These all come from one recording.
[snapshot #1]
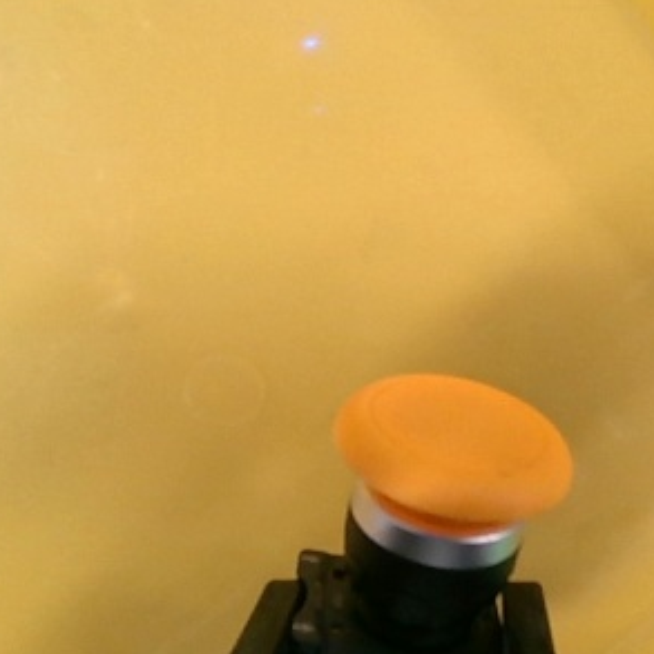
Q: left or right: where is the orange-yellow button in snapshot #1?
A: Right
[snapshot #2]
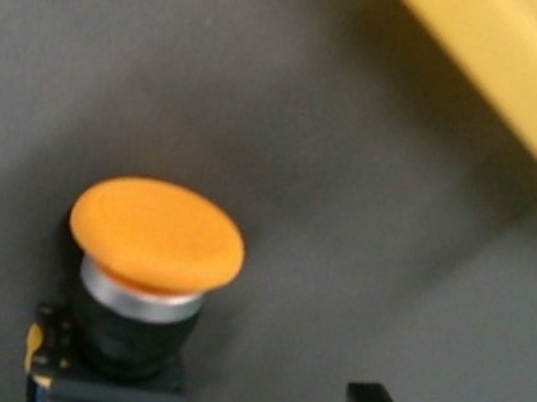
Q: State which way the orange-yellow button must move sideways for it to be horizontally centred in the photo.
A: Right
